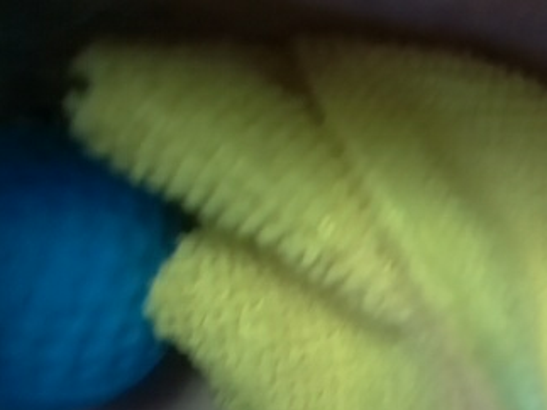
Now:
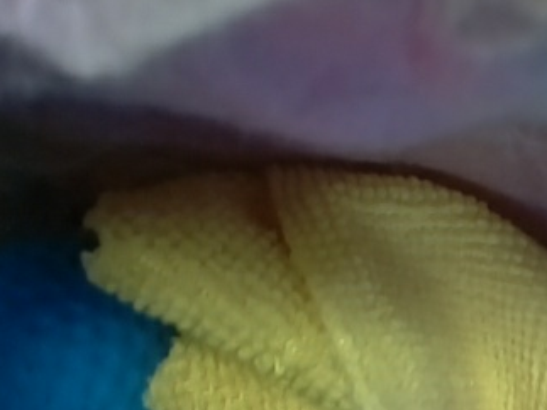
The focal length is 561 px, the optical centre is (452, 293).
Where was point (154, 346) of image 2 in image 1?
[158, 244]
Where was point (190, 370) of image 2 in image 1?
[200, 270]
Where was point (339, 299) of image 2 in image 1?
[386, 168]
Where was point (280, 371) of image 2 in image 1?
[313, 256]
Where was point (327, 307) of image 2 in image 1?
[372, 176]
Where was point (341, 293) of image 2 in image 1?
[388, 162]
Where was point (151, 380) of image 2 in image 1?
[153, 282]
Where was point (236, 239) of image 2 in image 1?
[261, 95]
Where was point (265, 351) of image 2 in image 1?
[295, 229]
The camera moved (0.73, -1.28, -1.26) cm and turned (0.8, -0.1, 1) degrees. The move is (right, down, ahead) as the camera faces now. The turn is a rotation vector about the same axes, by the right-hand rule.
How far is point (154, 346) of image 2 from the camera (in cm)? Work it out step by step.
Same point in image 1: (158, 244)
Lens distortion: too large to triangulate
Estimated depth: about 8.4 cm
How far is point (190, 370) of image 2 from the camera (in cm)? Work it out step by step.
Same point in image 1: (200, 270)
Lens distortion: small
With the camera's turn undone = (200, 270) rotated by (-0.8, 0.1, -1) degrees = (201, 282)
Parallax in y = 282 - 370 = -88 px
Pixels from centre = 282 - 293 = -11 px
Depth = (focal length * move down - pixels from centre * move ahead) / parallax = (561 * (-1.28) - (-11) * (-1.26)) / (-88) = (-718.08 - 13.86) / (-88) = -731.94 / (-88) = 8.3 cm
